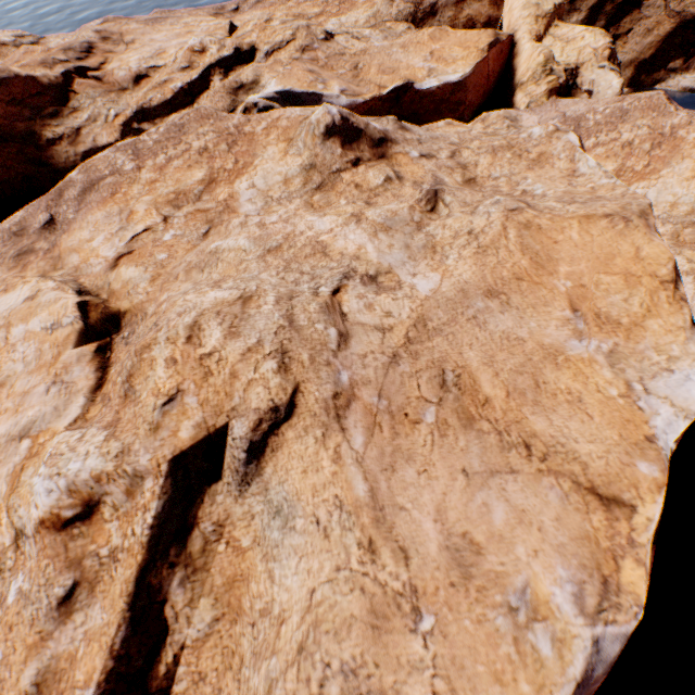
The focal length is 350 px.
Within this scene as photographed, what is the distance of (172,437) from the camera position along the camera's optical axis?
1193 centimetres

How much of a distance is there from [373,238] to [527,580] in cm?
1468

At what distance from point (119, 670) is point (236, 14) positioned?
70.7 meters

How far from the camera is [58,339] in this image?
15.6 m

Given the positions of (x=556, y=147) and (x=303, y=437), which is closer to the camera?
(x=303, y=437)

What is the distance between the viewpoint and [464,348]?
14008mm

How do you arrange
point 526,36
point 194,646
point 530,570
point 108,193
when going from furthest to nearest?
point 526,36
point 108,193
point 194,646
point 530,570

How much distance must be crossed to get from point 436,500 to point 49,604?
39.8 feet

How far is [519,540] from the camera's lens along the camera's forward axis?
10000 millimetres

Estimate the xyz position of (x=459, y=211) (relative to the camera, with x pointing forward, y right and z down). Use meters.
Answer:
(18.25, 5.90, -7.16)

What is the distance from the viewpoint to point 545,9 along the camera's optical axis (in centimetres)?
3562

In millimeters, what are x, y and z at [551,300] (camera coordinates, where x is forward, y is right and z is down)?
(14062, 8240, -1912)

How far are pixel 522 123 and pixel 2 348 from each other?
113 feet

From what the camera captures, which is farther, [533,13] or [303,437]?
[533,13]

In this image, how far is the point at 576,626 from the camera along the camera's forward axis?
29.0 feet

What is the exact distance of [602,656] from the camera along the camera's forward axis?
866 cm

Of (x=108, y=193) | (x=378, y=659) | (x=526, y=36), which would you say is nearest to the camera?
(x=378, y=659)

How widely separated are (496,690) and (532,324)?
37.3ft

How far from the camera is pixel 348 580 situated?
9.09 metres

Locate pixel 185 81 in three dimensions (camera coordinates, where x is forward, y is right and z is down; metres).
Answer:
(33.47, -15.64, -25.57)

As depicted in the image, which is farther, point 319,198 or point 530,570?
point 319,198

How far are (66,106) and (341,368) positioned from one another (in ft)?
135

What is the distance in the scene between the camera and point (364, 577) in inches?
354
